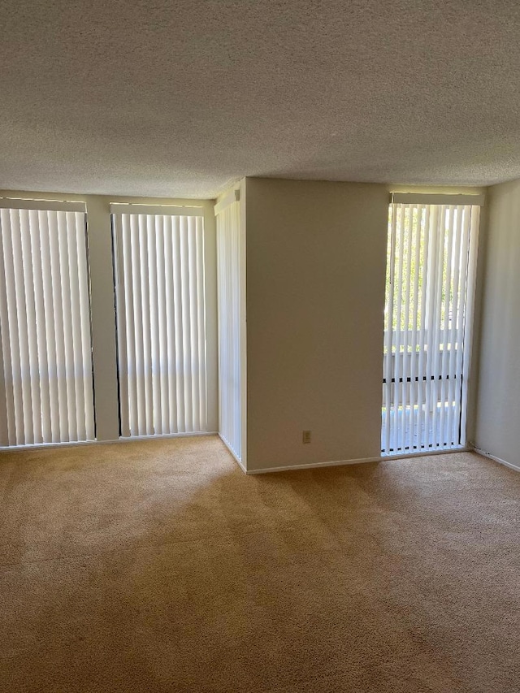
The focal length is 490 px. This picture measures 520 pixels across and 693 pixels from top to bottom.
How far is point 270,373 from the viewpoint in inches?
161

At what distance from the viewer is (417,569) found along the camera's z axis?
2773mm

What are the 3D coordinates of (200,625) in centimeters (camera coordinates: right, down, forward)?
(-28, 132, 233)

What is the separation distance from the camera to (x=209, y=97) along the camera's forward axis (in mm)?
2084

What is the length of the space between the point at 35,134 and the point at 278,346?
2.28 m

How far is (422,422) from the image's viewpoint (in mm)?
4633

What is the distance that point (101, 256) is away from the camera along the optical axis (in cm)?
473

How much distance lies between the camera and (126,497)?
3.71m

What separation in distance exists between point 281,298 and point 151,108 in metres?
2.06

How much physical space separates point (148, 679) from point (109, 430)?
10.4ft

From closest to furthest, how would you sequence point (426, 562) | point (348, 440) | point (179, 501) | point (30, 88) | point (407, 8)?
point (407, 8) < point (30, 88) < point (426, 562) < point (179, 501) < point (348, 440)

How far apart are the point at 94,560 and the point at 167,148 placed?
2.45 m

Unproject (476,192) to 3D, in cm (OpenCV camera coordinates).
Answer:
(195, -138, 445)

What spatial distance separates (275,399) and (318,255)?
4.10 ft

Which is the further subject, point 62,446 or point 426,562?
point 62,446

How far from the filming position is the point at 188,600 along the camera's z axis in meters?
2.51

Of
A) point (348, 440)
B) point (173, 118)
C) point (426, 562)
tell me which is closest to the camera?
point (173, 118)

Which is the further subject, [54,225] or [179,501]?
[54,225]

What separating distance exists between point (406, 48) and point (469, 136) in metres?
1.27

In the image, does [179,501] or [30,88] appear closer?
[30,88]

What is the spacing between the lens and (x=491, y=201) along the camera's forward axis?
4.45 m

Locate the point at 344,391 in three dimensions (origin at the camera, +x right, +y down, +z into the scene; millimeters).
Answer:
(741, 390, 4305)

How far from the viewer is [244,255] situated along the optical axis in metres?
3.93
